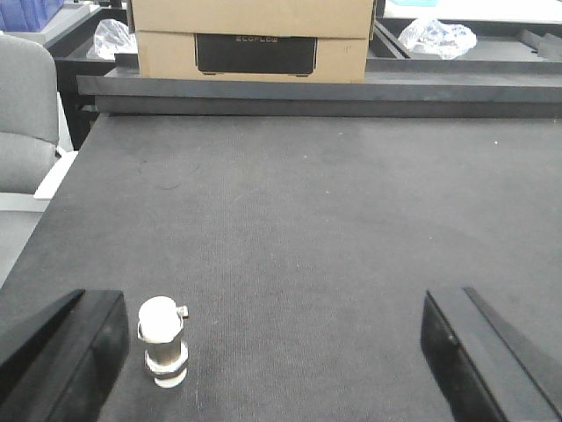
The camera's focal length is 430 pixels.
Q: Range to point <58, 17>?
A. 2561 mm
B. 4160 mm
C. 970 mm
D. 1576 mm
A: D
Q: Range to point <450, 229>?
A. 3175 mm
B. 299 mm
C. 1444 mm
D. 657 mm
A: D
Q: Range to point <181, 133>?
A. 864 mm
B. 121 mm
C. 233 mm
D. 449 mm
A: A
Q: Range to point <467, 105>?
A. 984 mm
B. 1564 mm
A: A
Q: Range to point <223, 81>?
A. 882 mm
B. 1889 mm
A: A
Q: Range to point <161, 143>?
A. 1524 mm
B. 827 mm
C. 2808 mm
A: B
